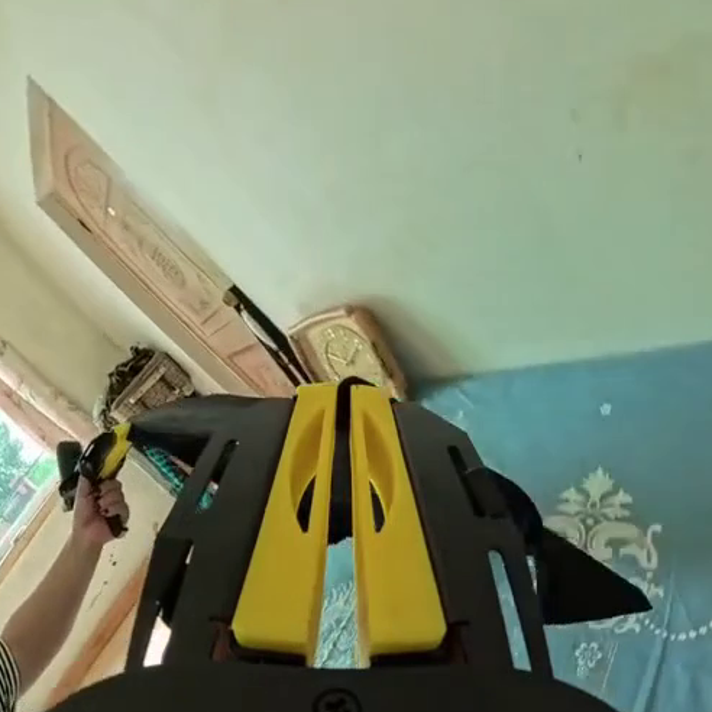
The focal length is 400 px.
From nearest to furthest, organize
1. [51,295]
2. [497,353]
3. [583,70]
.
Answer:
1. [583,70]
2. [497,353]
3. [51,295]

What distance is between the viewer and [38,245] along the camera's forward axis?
2467 millimetres

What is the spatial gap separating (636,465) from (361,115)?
85.6 centimetres

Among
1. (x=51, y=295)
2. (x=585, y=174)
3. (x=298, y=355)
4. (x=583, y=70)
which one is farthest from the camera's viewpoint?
(x=51, y=295)

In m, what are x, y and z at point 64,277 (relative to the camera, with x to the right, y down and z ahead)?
(-2.252, -0.673, 2.652)

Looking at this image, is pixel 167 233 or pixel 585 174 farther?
pixel 167 233

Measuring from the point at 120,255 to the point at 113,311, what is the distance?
69.2 cm

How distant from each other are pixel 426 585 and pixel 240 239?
136.2 centimetres

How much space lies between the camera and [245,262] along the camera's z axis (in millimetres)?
1380

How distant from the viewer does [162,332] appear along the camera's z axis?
232.2 cm

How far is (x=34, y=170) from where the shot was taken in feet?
5.46

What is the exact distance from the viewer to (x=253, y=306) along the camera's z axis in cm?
158.2

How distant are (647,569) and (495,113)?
0.79 m

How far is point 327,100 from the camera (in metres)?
0.78

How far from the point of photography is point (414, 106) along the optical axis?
70.0 centimetres

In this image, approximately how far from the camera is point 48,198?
1.96 meters

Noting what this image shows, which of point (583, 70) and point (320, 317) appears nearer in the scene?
point (583, 70)

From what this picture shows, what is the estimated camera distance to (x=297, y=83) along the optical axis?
77.1 cm

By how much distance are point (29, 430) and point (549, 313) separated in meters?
3.48

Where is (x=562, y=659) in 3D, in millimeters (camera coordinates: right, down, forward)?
(321, 444, 456)

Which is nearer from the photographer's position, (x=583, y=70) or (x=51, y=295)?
(x=583, y=70)

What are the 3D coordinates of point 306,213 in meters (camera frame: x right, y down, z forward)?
(-0.131, -0.386, 1.059)

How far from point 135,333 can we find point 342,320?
2086 millimetres
